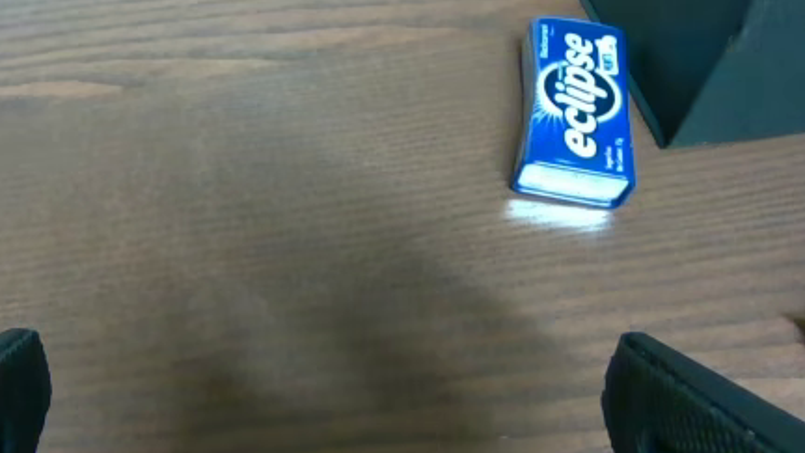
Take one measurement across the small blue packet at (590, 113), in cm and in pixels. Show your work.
Physical size ≈ 3.7 cm
Opposite edges: (525, 108), (628, 116)
Size in the image = √((628 − 525)² + (116 − 108)²) = 103 px
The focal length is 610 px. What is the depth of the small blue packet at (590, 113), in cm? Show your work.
Depth = focal length × physical size ÷ size in the image = 610 × 3.7 ÷ 103 = 21.9 cm
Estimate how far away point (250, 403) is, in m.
0.190
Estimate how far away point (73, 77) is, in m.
0.287
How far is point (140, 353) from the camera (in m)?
0.202
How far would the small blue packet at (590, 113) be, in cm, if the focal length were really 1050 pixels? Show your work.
Depth = focal length × physical size ÷ size in the image = 1050 × 3.7 ÷ 103 = 37.7 cm
